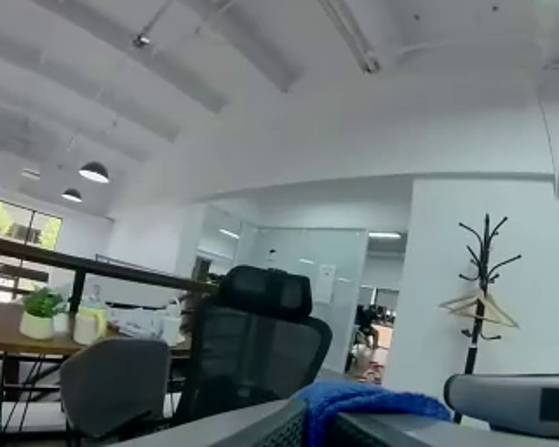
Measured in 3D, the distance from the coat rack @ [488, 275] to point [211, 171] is 358 centimetres.
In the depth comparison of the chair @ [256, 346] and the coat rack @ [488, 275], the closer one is the chair.
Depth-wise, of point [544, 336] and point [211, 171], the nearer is point [544, 336].
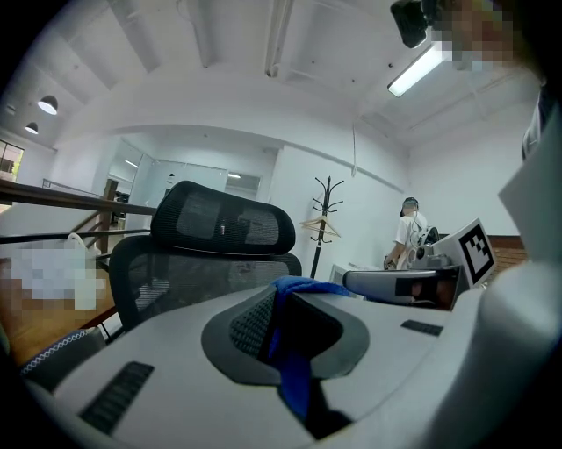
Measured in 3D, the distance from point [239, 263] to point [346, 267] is 154 centimetres.
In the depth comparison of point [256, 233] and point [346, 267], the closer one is point [256, 233].
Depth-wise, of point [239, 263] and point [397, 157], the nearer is point [239, 263].
